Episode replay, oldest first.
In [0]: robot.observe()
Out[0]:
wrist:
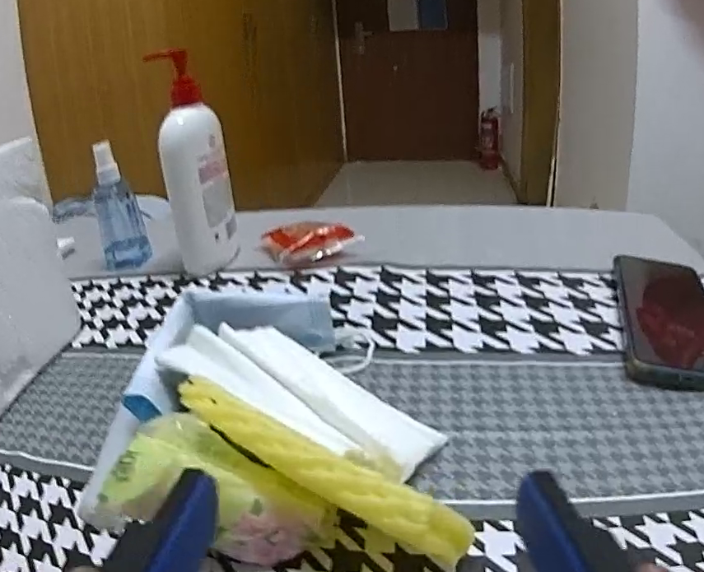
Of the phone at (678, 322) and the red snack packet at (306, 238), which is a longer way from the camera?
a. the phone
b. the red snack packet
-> b
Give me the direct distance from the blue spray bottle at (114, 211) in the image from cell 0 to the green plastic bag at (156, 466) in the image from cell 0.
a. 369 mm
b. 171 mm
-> a
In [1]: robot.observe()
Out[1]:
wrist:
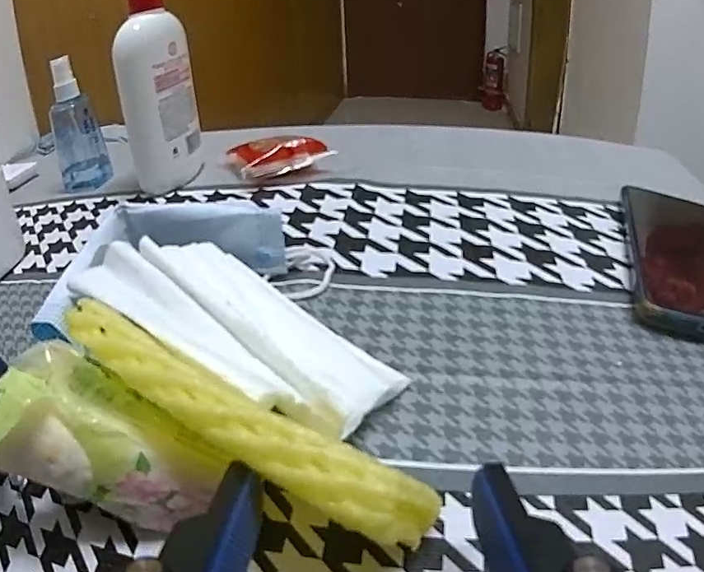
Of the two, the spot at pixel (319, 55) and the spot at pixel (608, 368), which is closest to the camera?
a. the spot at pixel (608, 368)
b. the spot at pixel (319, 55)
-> a
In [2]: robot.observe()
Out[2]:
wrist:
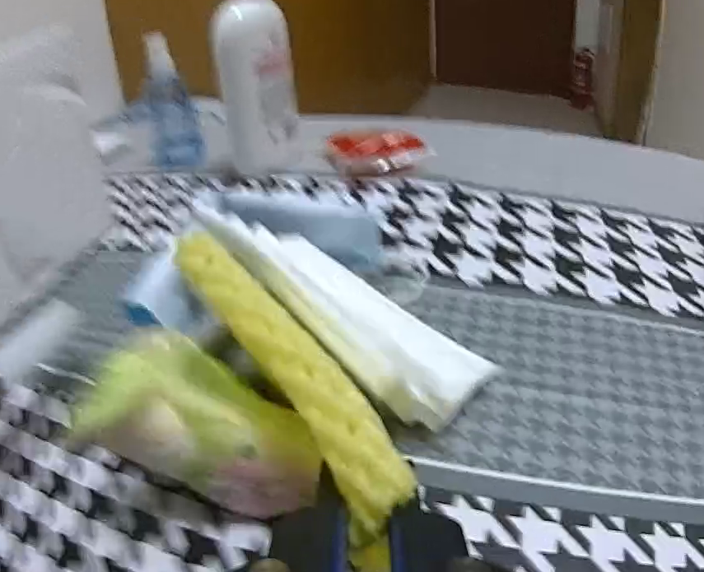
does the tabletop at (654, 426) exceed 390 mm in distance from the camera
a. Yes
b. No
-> b
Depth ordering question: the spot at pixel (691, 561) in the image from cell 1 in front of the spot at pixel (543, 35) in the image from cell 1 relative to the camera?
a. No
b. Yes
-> b
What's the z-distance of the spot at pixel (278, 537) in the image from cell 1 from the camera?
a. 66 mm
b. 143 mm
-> b
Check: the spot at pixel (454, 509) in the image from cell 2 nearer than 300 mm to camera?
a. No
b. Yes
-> b
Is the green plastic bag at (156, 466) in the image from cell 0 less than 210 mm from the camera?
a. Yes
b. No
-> a
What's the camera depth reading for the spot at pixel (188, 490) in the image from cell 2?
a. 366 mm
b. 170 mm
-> b
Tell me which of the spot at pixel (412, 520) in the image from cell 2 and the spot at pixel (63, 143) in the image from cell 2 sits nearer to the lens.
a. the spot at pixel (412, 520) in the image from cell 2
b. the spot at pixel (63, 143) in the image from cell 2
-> a
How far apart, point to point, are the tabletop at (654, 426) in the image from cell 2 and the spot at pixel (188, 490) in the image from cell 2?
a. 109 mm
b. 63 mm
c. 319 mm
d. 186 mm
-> d
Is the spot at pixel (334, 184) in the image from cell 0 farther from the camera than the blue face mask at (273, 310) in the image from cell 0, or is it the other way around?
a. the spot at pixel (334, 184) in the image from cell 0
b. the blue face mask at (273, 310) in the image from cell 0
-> a
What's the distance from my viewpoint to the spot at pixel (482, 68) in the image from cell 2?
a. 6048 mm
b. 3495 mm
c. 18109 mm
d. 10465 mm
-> b
